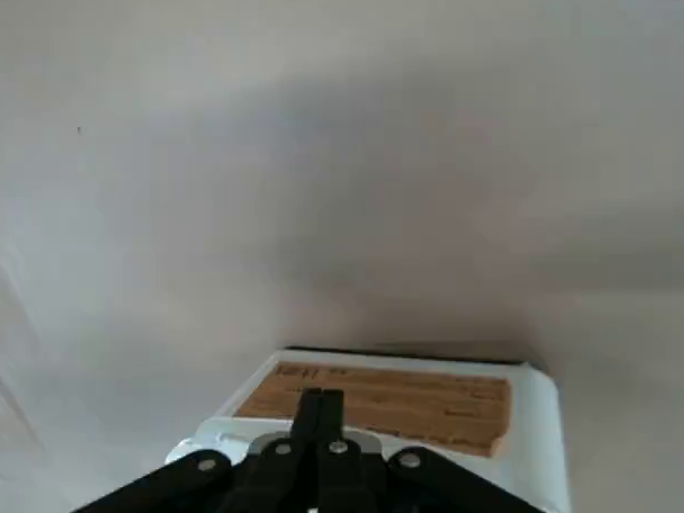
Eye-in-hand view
The range from the camera to point [24, 278] is 43.7 cm.
Point [246, 285] has a depth from the camera of 32.4 cm.
The distance separating point [416, 249] and point [140, 174] is roughly 20.7 cm.
Between point [416, 249] and point [140, 174], the object deeper in the scene is point [140, 174].
The z-distance from the camera to point [588, 295] is 23.1 cm.
Point [127, 345] is at a depth of 41.7 cm.
Measured from the camera, point [406, 219] is 25.3 cm away.
